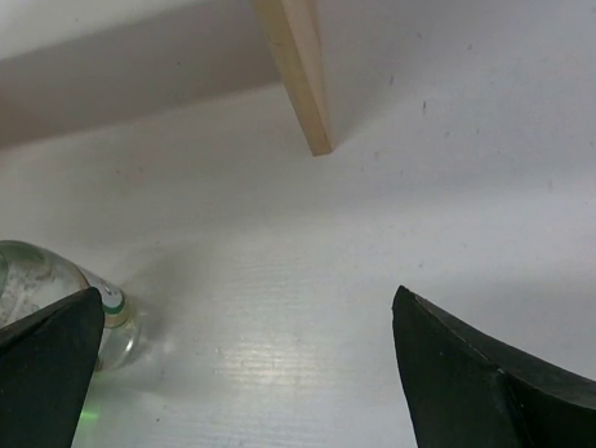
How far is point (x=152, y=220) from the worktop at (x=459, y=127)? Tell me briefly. About 0.241m.
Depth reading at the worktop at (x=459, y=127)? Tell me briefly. I'd estimate 0.368m.
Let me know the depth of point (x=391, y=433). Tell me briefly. 0.299m or so.
